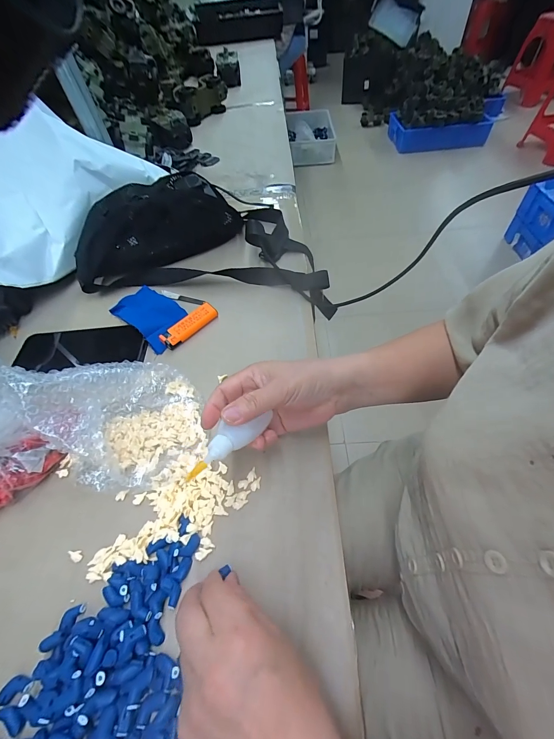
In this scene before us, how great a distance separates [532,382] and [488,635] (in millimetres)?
153

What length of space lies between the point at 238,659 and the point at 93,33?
1.377 m

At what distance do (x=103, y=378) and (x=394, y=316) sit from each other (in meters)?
1.346

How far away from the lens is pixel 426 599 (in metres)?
0.256

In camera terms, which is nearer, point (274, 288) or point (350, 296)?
point (274, 288)

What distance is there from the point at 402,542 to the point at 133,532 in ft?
0.803

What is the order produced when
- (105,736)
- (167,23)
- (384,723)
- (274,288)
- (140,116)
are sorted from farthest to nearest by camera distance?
(167,23) > (140,116) > (274,288) > (384,723) > (105,736)

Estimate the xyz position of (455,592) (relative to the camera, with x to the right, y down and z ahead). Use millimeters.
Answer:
(123, 154, 214)

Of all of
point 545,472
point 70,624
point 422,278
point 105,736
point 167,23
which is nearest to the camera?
point 545,472

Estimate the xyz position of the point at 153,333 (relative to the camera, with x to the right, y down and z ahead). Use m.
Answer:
(-0.158, -0.046, 0.397)

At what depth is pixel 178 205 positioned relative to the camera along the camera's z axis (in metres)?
0.463

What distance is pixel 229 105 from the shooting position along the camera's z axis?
1.008 m

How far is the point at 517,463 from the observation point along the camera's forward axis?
182mm

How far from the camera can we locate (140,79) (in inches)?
31.52

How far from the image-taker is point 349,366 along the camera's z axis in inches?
11.25

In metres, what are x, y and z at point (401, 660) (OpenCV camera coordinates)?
(0.124, 0.289, 0.307)

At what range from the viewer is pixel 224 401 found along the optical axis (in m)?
0.281

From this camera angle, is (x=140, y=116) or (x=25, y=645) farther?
(x=140, y=116)

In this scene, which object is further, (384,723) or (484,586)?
(384,723)

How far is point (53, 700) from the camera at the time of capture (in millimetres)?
205

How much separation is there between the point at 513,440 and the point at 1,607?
0.410 m

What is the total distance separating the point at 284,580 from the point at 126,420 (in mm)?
222

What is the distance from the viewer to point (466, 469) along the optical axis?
0.208 metres
